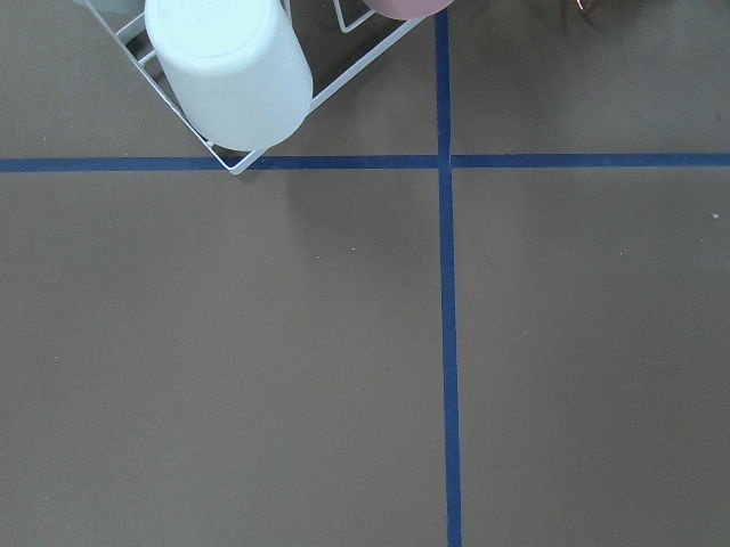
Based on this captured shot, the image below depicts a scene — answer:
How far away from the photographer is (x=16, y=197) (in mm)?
380

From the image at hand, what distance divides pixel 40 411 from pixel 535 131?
1.332 feet

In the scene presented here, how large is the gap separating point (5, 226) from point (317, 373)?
0.813 ft

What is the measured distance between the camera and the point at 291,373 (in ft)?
1.229

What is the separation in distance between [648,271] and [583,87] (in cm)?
14.4

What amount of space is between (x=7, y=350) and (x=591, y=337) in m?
0.414

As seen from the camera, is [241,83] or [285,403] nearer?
[241,83]

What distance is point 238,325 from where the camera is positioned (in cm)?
37.6

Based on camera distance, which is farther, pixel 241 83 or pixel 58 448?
pixel 58 448

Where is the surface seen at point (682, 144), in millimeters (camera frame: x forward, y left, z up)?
(391, -234, 98)

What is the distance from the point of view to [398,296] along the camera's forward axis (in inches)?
14.95

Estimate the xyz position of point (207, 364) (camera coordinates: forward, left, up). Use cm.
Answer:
(37.4, 11.2, -6.2)

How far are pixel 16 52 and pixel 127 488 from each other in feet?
1.071

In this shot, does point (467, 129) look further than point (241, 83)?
Yes

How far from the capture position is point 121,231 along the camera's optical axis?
38.0 cm

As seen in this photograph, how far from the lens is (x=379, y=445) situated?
372mm

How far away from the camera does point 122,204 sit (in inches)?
15.01

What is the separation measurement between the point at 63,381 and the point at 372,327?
22.0 centimetres

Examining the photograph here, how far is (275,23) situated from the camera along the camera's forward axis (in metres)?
0.230

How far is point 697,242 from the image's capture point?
386 millimetres

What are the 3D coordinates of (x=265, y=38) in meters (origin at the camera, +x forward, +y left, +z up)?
(0.229, 0.043, 0.103)
